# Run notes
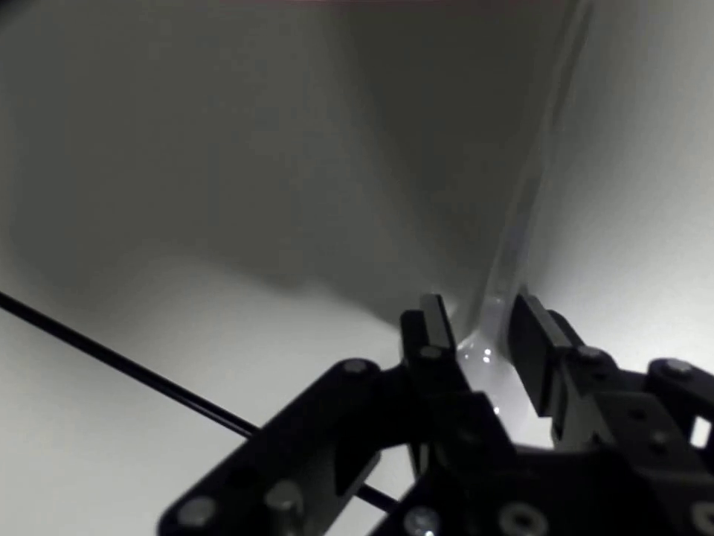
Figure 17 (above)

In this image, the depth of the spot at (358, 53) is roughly 0.16 m.
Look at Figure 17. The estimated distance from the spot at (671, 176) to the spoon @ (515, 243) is 0.05 m.
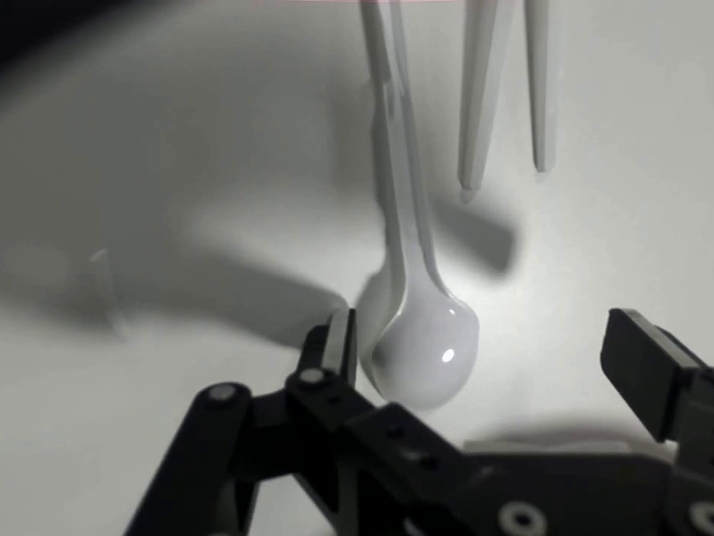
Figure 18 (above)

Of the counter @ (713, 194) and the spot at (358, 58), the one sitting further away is the counter @ (713, 194).
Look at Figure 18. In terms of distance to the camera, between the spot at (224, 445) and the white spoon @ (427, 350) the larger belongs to the white spoon @ (427, 350).
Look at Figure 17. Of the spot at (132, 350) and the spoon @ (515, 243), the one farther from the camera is the spot at (132, 350).
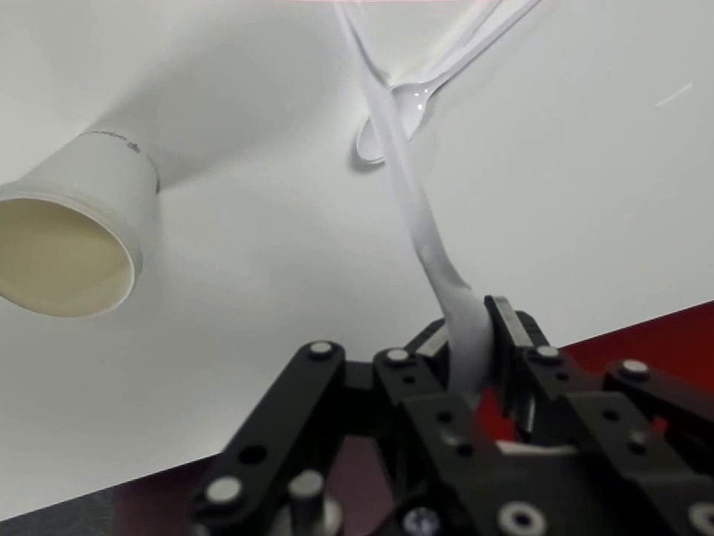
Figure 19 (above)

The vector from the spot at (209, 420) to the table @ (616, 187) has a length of 0.43 m.
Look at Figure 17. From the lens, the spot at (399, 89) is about 0.16 m away.
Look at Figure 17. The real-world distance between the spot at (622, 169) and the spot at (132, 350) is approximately 0.19 m.
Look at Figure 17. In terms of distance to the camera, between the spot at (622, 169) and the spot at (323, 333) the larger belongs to the spot at (323, 333).
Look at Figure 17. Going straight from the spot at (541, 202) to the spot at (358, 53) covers 0.08 m.
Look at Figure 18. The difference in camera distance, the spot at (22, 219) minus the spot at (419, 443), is 0.04 m.
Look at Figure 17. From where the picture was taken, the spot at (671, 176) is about 0.16 m away.
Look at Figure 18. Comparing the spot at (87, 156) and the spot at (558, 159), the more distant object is the spot at (558, 159).
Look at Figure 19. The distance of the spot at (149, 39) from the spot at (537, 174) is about 0.26 m.
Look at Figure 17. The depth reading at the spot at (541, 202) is 0.17 m.
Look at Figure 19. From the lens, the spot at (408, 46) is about 0.30 m away.
